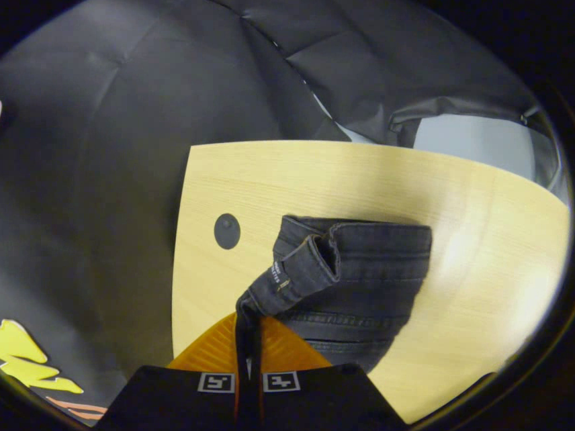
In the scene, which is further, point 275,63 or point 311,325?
point 275,63

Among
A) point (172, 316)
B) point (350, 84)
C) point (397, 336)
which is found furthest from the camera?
point (350, 84)

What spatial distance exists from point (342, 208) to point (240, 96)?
0.262 metres

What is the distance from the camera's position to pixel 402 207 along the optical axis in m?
0.128

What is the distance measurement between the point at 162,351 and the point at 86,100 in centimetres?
42.7

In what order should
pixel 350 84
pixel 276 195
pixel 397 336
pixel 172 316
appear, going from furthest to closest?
pixel 350 84
pixel 172 316
pixel 276 195
pixel 397 336

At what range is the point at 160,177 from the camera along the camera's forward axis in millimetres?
226

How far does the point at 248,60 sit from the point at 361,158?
0.290 m

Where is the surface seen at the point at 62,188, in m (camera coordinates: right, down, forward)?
(-0.204, -0.033, 0.116)

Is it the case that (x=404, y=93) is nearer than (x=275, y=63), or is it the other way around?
(x=275, y=63)

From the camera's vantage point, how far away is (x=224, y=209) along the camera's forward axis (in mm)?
214

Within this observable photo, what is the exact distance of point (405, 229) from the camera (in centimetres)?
12.1

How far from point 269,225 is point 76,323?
24.6 centimetres

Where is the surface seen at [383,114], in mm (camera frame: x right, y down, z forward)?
(287, -322, 515)

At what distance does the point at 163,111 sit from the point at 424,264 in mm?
306

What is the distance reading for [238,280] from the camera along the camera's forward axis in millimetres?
199

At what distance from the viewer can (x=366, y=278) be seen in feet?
0.426

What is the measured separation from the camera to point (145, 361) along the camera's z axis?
21.4 cm

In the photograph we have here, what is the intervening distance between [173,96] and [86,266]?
249 mm

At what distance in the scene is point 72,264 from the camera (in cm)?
12.7

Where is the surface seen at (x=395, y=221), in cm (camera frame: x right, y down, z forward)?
(7.1, 0.4, 13.0)

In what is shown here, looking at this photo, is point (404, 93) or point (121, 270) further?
point (404, 93)

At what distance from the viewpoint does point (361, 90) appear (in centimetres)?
42.9
